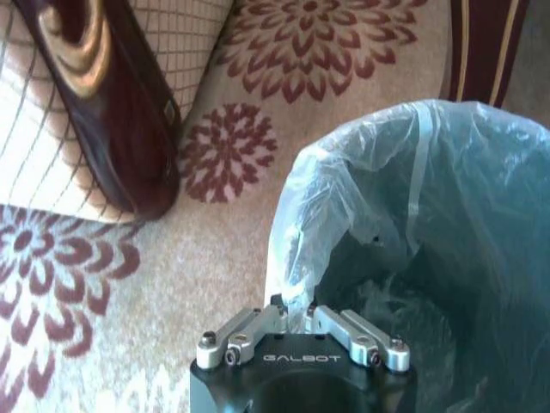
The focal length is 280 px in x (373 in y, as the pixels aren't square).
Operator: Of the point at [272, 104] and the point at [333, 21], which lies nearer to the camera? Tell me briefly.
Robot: the point at [272, 104]
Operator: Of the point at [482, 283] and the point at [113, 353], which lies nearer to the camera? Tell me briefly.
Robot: the point at [482, 283]
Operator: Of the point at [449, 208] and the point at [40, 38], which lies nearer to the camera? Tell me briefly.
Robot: the point at [449, 208]
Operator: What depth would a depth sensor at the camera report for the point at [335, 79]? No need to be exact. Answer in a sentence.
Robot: It's roughly 64 cm from the lens.
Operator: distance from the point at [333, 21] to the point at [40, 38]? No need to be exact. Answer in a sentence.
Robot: That's roughly 63 cm.
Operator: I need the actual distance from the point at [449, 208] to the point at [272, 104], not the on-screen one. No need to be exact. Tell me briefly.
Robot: roughly 46 cm
